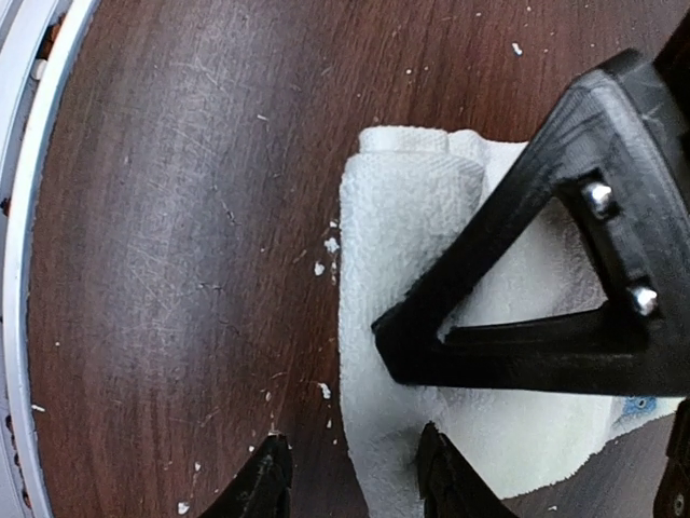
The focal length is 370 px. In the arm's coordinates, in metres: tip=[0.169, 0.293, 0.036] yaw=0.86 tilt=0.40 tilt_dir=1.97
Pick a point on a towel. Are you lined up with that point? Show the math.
Towel: pixel (415, 183)
Going straight down, the gripper lands at: (351, 439)
Gap right in the picture ≈ 0.017 m
Gap up in the picture ≈ 0.072 m
Picture right, in the arm's axes = (cos(yaw), sin(yaw)) = (cos(0.86), sin(0.86)) = (0.652, 0.758)
Picture up, in the arm's axes = (-sin(yaw), cos(yaw)) = (-0.758, 0.652)
Move = gap right * picture right + gap up * picture up = 0.017 * (0.652, 0.758) + 0.072 * (-0.758, 0.652) = (-0.043, 0.060) m
New position = tip + move = (0.169, 0.293) + (-0.043, 0.060) = (0.126, 0.353) m
Distance to move = sqrt((-0.043)^2 + 0.060^2) = 0.074 m
Lined up (within 0.02 m)? 0.074 >= 0.02, so no
